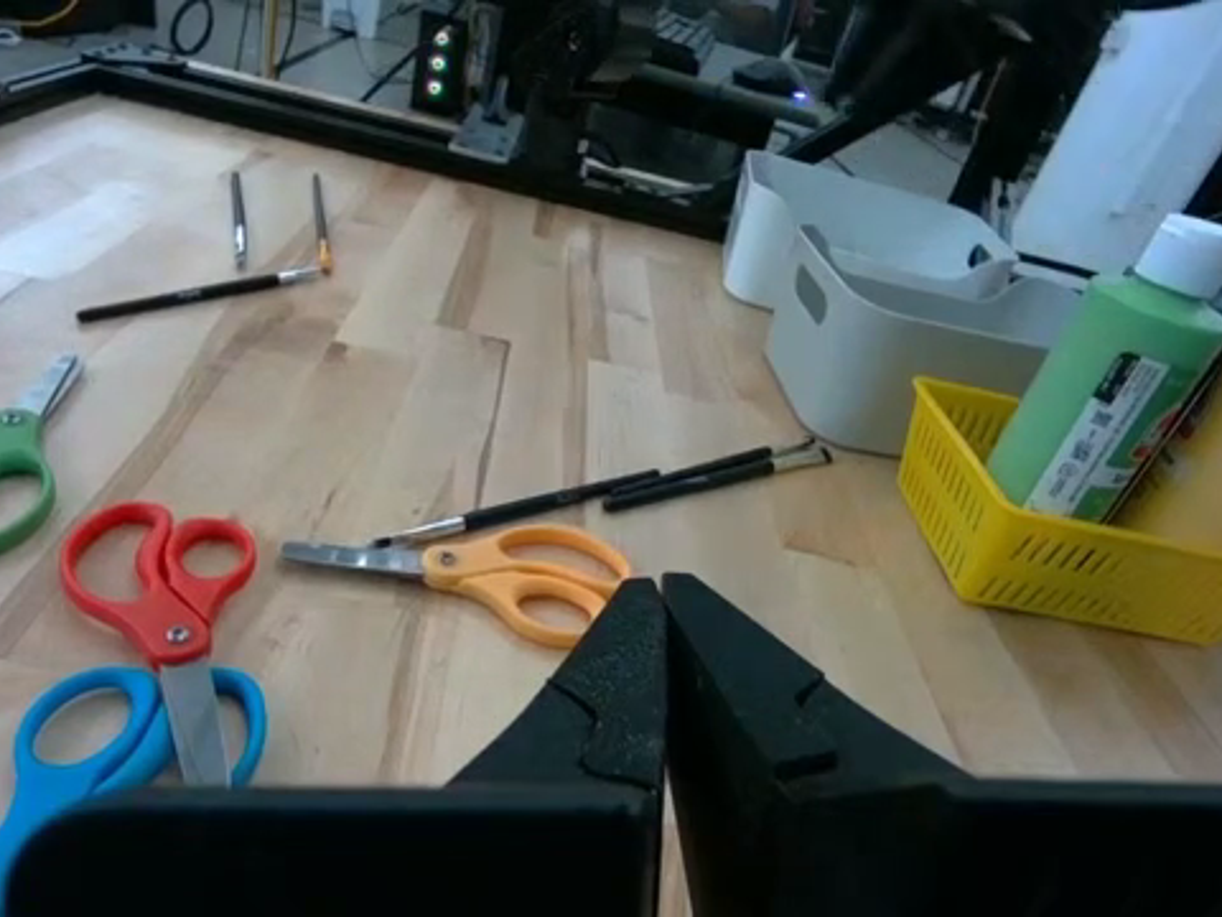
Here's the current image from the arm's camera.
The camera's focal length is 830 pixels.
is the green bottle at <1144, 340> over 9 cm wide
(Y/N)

N

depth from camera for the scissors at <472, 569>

28.7 cm

